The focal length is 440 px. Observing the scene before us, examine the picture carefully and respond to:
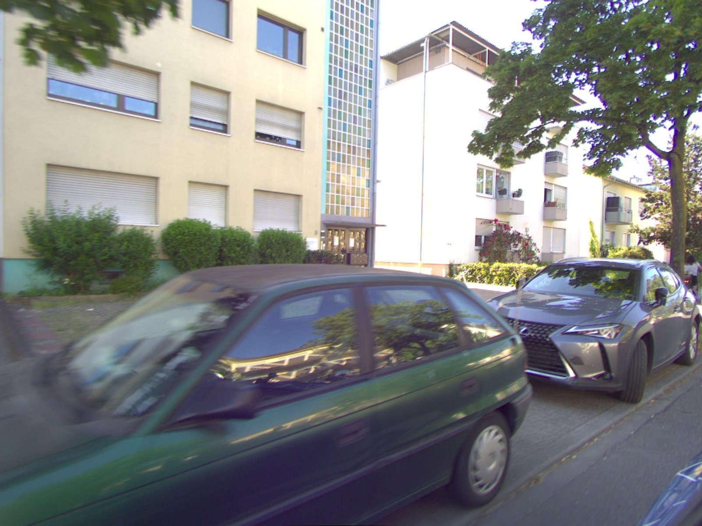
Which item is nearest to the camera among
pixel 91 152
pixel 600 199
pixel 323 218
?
pixel 91 152

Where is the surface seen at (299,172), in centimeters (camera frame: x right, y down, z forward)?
(-178, -298, 1483)

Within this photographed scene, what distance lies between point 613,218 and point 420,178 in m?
21.6

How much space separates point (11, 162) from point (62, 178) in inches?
40.9

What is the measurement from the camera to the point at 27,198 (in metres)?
9.82

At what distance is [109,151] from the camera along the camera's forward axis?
35.7ft

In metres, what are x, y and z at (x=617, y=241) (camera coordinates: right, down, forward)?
(22.65, -1.78, 37.63)

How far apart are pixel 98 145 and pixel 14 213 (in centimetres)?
241

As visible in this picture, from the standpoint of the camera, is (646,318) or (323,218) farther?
(323,218)

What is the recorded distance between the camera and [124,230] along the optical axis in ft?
36.4

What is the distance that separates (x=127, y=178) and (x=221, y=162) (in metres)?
2.67

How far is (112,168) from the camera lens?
1094 cm

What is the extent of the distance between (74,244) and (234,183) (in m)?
4.96

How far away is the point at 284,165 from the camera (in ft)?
47.1

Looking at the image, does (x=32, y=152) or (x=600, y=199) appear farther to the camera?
(x=600, y=199)

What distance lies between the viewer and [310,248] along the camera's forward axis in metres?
15.2

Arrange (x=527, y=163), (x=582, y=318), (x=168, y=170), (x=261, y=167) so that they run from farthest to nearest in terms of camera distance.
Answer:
1. (x=527, y=163)
2. (x=261, y=167)
3. (x=168, y=170)
4. (x=582, y=318)

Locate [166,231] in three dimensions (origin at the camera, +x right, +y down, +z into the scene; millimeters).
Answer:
(-4855, -792, 11336)

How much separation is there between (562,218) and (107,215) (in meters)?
28.3

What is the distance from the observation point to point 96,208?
36.0ft

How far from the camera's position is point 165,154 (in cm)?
1182

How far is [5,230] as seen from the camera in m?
9.61

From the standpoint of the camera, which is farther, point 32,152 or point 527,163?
point 527,163
